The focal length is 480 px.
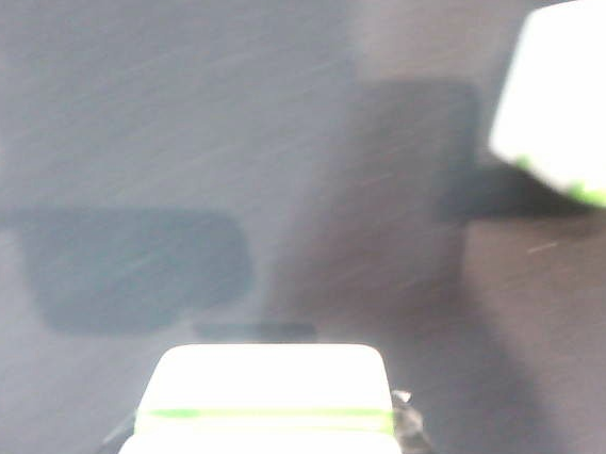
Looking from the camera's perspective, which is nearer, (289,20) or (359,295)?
(289,20)

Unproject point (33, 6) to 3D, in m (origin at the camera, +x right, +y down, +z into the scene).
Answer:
(-0.060, -0.049, 0.109)

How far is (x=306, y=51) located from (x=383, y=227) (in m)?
0.05

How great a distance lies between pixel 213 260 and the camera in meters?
0.13

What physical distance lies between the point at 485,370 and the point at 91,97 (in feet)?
0.43

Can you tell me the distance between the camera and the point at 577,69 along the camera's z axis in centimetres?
8.6

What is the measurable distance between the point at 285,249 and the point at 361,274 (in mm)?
22

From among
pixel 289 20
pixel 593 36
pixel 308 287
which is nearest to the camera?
pixel 593 36

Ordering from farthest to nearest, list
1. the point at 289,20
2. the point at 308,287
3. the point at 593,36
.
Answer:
the point at 308,287 → the point at 289,20 → the point at 593,36

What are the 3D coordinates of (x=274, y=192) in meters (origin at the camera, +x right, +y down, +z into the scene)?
(-0.007, -0.009, 0.124)

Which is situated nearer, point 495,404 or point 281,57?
point 281,57

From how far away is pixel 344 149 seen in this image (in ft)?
0.40

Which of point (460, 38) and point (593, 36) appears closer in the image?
point (593, 36)

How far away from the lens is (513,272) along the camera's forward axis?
133 millimetres

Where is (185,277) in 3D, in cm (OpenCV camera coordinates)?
(-3.1, 1.4, 13.2)

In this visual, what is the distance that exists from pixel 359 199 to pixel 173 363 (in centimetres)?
6.2

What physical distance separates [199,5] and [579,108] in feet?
0.27

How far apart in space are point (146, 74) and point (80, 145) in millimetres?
24

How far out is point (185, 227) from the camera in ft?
0.42

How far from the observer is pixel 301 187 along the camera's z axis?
0.12 meters

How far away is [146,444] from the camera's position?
78 millimetres

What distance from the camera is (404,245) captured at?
0.426 feet

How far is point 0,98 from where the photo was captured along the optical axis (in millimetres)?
116
